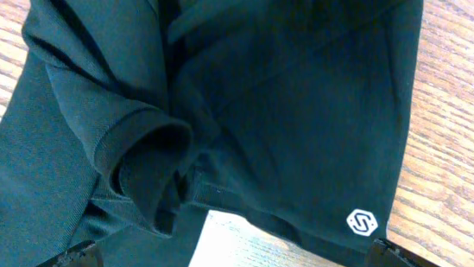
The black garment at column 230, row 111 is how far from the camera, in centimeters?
17.8 centimeters
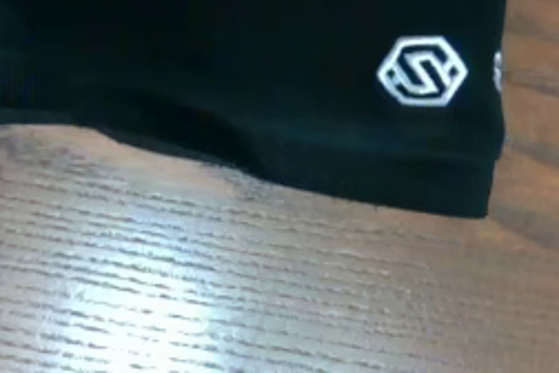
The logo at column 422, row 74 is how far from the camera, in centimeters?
16.6 centimeters
